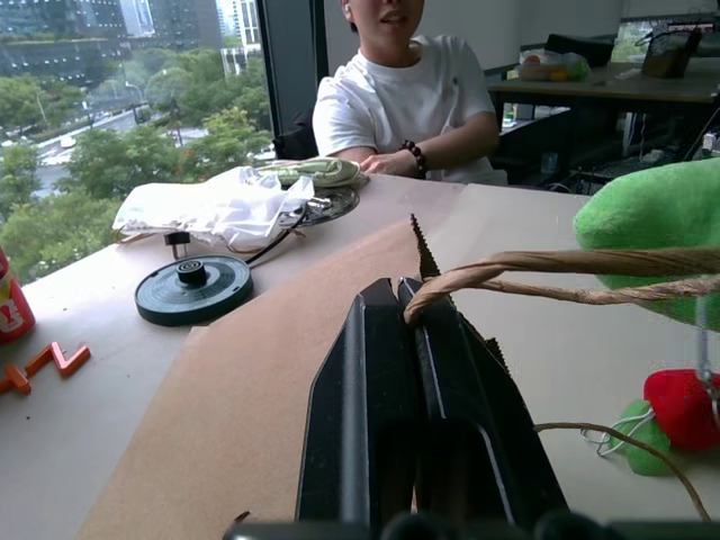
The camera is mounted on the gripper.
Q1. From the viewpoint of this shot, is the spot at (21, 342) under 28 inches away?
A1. Yes

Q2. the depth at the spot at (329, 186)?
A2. 30.4 inches

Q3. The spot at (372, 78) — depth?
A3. 39.7 inches

